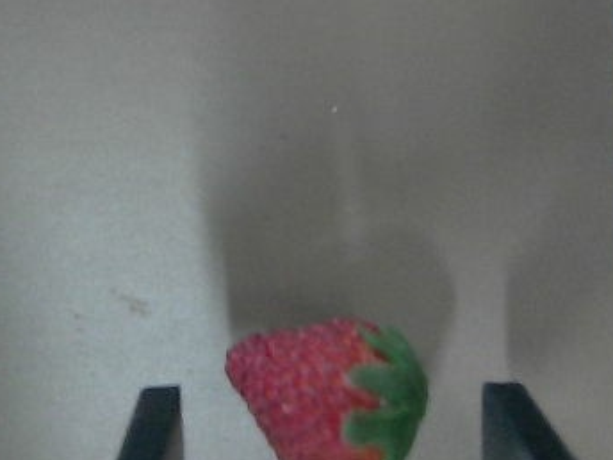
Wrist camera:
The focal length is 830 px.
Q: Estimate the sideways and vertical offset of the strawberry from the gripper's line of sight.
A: Right by 0.0cm / up by 0.8cm
